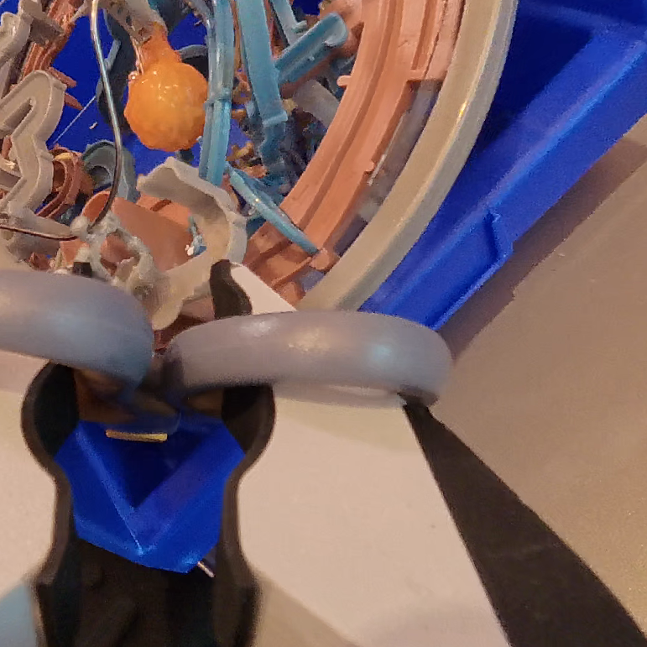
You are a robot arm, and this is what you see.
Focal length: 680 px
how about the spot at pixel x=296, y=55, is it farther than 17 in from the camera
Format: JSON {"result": false}
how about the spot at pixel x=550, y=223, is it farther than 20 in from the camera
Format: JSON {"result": false}
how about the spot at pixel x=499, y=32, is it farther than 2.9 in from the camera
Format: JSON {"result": true}
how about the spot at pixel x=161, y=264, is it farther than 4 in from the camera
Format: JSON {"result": true}
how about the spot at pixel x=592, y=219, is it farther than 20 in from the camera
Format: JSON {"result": false}
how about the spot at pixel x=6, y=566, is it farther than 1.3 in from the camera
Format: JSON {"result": true}
